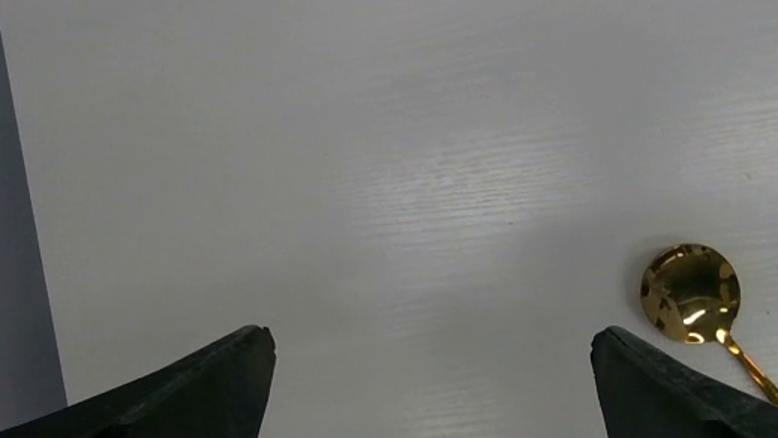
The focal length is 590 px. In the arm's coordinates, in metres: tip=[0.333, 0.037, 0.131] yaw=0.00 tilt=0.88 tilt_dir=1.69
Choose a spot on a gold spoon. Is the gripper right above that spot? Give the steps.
Gold spoon: at (693, 293)
Going straight down, the gripper lands at: (481, 297)
Offset right in the image ≈ 0.086 m
Offset up in the image ≈ 0.003 m
Image right, in the arm's axes = (cos(yaw), sin(yaw)) = (cos(0.00), sin(0.00)) = (1.000, 0.000)
Image up, in the arm's axes = (-sin(yaw), cos(yaw)) = (0.000, 1.000)
Move = offset right × image right + offset up × image up = 0.086 × (1.000, 0.000) + 0.003 × (0.000, 1.000) = (0.086, 0.003) m
Goal = tip + move = (0.333, 0.037) + (0.086, 0.003) = (0.419, 0.040) m
Length of the move = √(0.086² + 0.003²) = 0.086 m
Lined up (within 0.02 m)? 0.086 ≥ 0.02, so no
